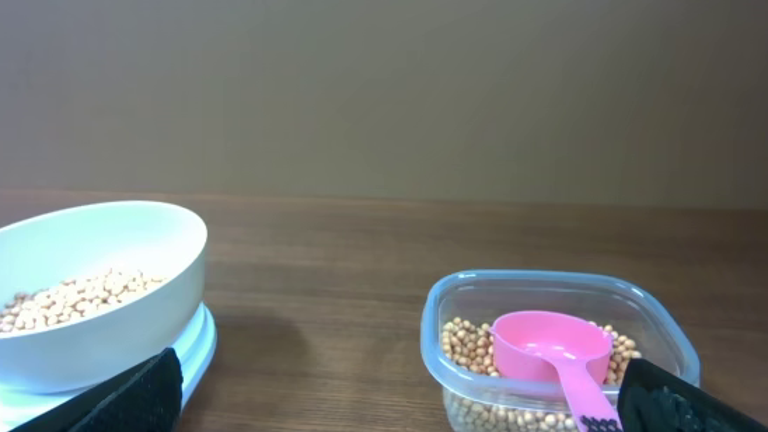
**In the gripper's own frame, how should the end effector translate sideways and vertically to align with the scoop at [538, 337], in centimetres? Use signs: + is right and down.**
(9.6, 14.3)

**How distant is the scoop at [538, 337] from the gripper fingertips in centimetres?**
25.2

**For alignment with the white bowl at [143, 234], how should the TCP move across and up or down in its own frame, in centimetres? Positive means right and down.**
(-21.9, 10.4)

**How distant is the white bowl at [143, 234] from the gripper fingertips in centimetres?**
35.8

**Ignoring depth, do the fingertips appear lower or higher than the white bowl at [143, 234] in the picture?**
lower

